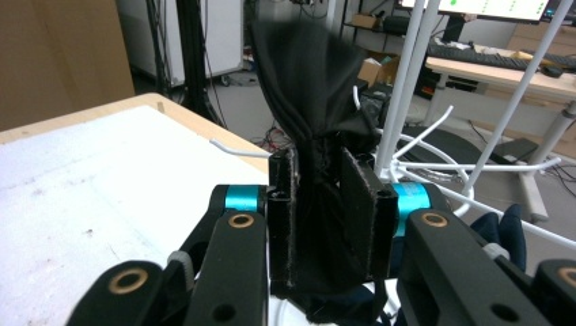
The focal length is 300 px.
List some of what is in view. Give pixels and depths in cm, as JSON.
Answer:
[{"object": "bunched black cloth", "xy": [309, 136], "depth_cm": 10.3}]

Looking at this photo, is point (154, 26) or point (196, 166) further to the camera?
point (154, 26)

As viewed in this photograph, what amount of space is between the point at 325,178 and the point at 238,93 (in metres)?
2.476

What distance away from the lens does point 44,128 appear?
0.583 meters

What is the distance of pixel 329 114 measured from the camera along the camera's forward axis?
0.106 m

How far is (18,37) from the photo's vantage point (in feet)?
4.692

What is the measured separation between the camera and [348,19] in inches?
119.25

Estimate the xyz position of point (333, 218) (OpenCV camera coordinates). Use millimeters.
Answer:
(16, 20, 105)

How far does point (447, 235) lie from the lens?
0.206 feet

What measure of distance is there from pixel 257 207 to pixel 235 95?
243.4 cm

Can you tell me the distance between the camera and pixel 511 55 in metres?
1.345

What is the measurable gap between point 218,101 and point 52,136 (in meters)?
1.716

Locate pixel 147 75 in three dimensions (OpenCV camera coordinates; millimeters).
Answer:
(-1058, -656, 2213)

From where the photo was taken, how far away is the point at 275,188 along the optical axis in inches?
3.47

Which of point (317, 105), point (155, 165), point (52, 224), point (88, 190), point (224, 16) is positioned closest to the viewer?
point (317, 105)

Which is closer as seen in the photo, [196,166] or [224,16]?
[196,166]

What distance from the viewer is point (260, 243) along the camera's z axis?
2.44 inches

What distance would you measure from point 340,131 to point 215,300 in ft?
0.240
